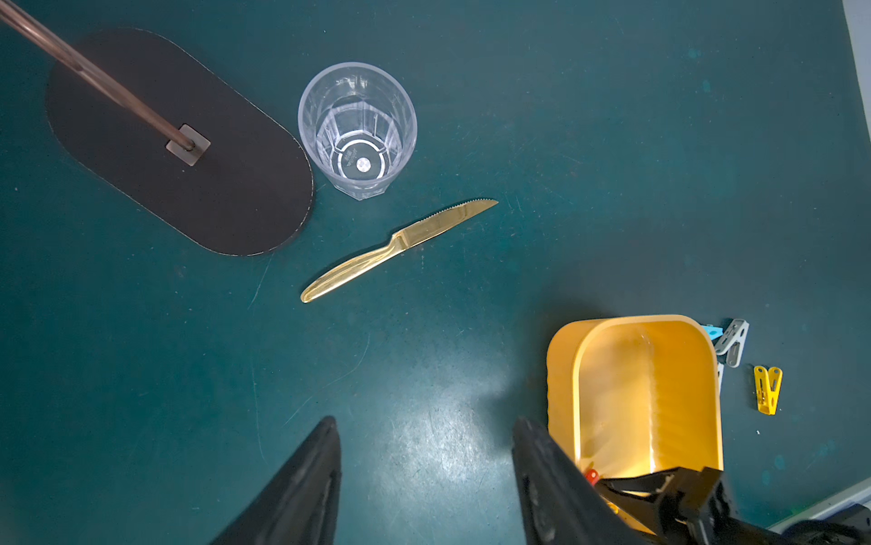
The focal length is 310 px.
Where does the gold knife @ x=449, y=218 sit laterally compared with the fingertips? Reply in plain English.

It comes to 0.018 m right.

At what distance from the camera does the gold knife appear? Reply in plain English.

Roughly 0.320 m from the viewpoint.

